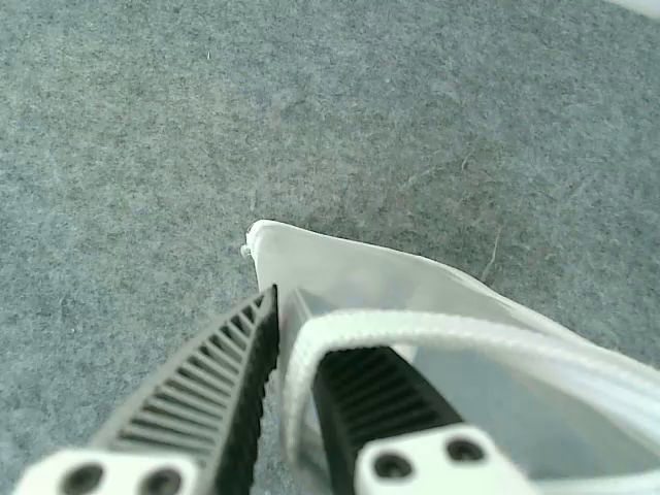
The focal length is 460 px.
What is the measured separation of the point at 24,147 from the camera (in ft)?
0.962

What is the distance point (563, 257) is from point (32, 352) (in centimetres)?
34.0

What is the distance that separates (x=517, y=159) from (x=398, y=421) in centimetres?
28.4

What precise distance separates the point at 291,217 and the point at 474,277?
0.412 feet

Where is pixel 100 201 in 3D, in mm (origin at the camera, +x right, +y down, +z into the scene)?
(-142, -31, 290)

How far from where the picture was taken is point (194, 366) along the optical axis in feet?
0.346

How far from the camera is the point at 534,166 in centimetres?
32.9

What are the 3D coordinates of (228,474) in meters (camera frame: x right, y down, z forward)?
(-0.018, 0.041, 0.085)

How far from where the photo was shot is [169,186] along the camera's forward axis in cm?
29.7

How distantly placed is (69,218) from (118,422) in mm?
236

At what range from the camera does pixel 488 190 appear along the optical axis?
1.052 ft

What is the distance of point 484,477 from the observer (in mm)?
73

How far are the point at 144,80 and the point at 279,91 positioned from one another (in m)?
0.089

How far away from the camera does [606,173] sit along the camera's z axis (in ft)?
1.098

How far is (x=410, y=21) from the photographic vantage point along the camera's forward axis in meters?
0.342

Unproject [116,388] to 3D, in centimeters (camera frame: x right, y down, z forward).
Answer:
(-12.3, 7.9, 27.1)

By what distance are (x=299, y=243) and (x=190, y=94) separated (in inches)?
4.99

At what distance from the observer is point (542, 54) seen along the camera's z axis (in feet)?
1.150
